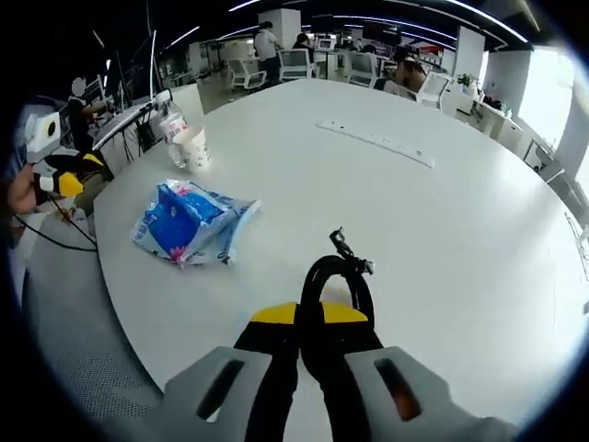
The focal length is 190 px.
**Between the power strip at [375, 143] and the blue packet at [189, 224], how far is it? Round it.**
About 15 in

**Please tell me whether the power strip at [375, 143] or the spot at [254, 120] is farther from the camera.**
The spot at [254, 120]

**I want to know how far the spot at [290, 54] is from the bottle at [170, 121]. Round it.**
About 114 in

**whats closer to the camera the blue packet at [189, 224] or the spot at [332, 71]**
The blue packet at [189, 224]

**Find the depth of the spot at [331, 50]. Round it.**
About 98 in

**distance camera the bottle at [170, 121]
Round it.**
About 11 in

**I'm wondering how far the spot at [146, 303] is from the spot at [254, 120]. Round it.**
About 20 in

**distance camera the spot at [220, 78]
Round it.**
About 137 in

